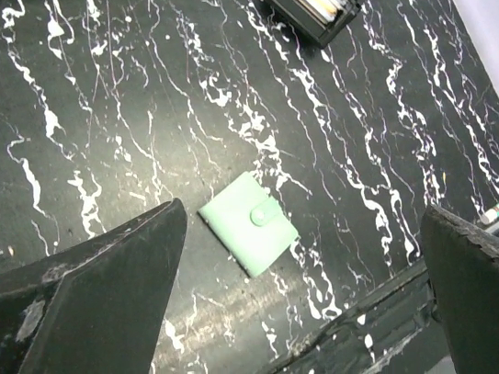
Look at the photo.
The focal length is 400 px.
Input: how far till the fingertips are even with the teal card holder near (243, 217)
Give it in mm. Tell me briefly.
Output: 165mm from the fingertips.
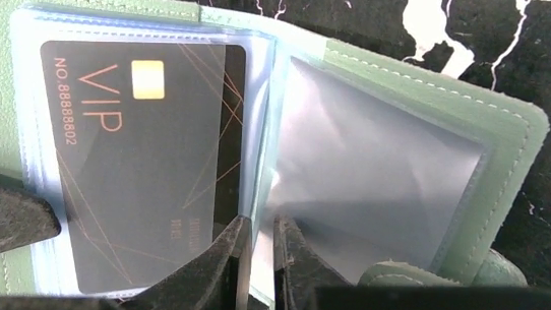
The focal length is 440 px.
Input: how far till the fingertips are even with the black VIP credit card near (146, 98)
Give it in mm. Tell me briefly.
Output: 13mm from the fingertips.
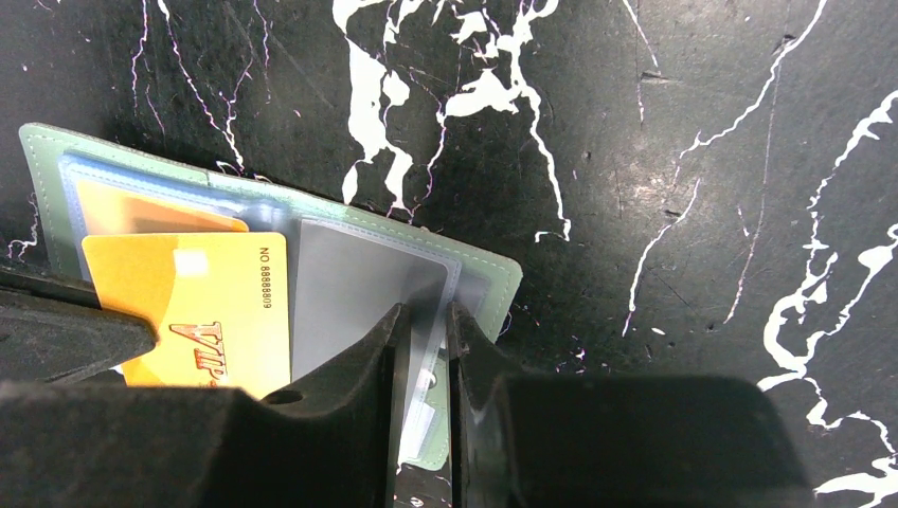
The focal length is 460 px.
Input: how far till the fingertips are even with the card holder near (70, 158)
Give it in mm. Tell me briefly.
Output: 36mm from the fingertips.
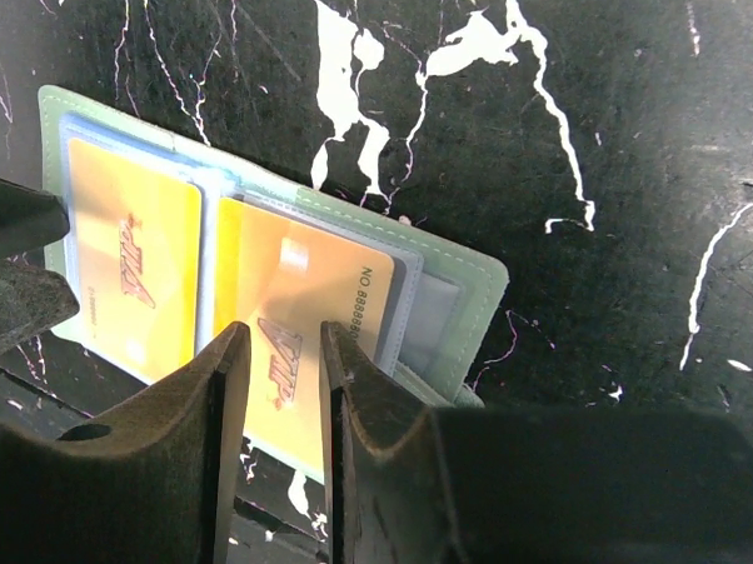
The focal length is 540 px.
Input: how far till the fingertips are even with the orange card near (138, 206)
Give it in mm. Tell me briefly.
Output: 44mm from the fingertips.
